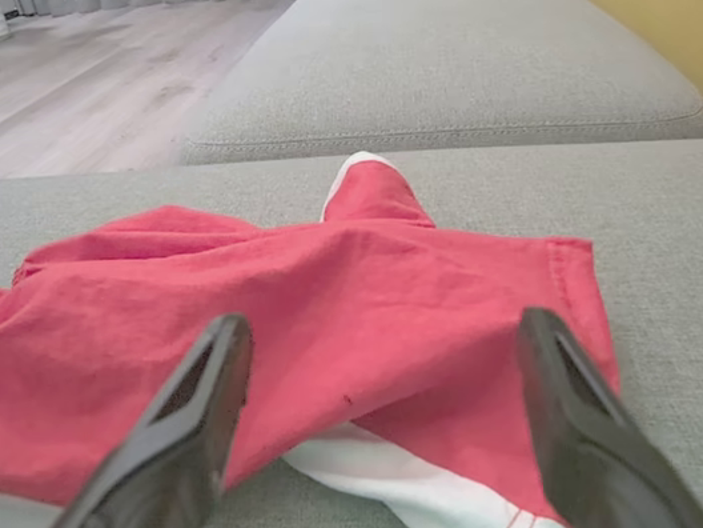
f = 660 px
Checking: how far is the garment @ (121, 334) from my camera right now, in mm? 199 mm or so.
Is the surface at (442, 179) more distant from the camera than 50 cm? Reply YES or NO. NO
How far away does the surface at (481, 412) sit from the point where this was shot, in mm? About 204 mm from the camera.
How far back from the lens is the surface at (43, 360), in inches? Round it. 8 in, roughly.
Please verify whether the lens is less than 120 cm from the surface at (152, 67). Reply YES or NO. NO
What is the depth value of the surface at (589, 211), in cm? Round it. Roughly 35 cm.
